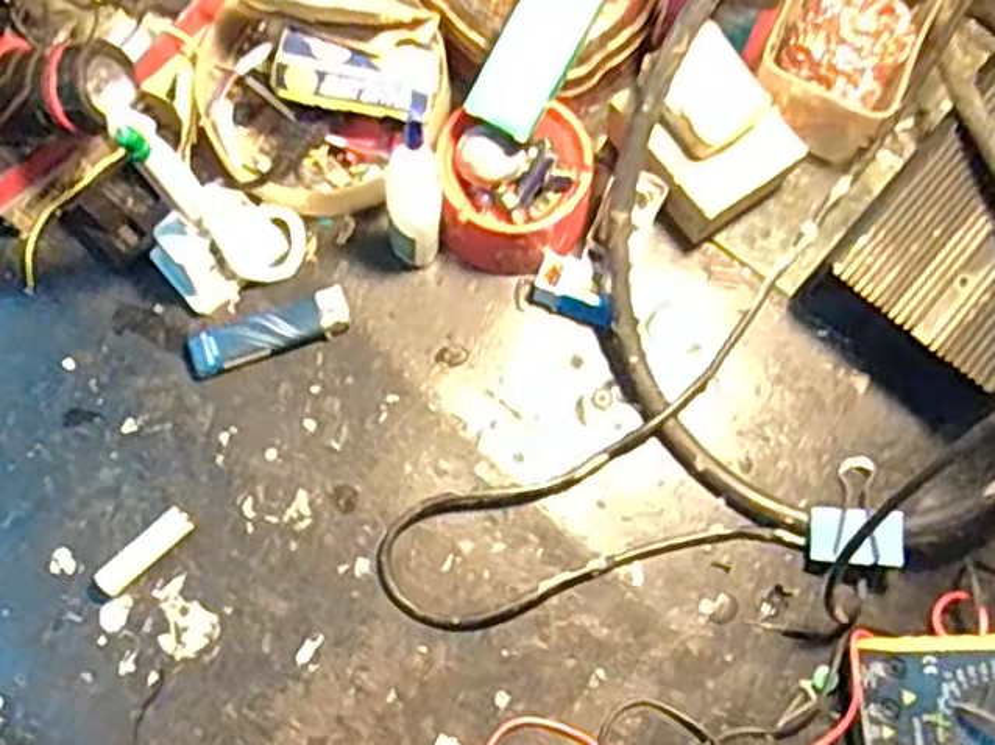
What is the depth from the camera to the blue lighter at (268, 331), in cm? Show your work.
Edge pixels: (187, 359), (349, 305)
Real size parallel to the image plane ≈ 8.8 cm
Size in pixels = √((349 − 187)² + (359 − 305)²) = 171 px
Focal length ≈ 960 px
Depth = focal length × real size / size in pixels = 960 × 8.8 / 171 = 49.4 cm
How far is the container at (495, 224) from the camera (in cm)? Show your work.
Edge pixels: (558, 100), (558, 253)
Real size parallel to the image plane ≈ 7.9 cm
Size in pixels = 253 − 100 = 153 px
Depth = focal length × real size / size in pixels = 960 × 7.9 / 153 = 49.6 cm
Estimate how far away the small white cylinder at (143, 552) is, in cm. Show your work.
Edge pixels: (99, 591), (187, 513)
Real size parallel to the image plane ≈ 5.7 cm
Size in pixels = √((187 − 99)² + (591 − 513)²) = 118 px
Depth = focal length × real size / size in pixels = 960 × 5.7 / 118 = 46.4 cm
